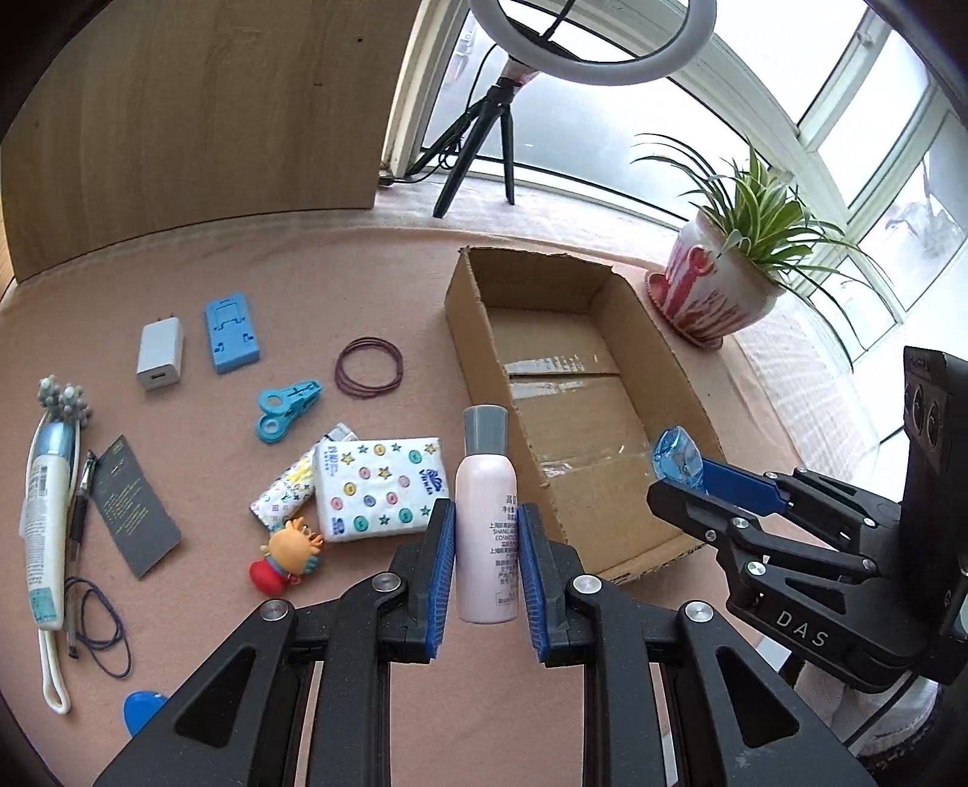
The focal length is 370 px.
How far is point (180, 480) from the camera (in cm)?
17.3
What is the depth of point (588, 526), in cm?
24.7
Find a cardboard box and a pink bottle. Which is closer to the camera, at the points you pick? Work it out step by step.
Cardboard box: at (465, 338), depth ~ 27.3 cm
Pink bottle: at (485, 533), depth ~ 10.9 cm
Compare the depths: 10.9 < 27.3
Closer: pink bottle
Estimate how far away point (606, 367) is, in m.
0.339
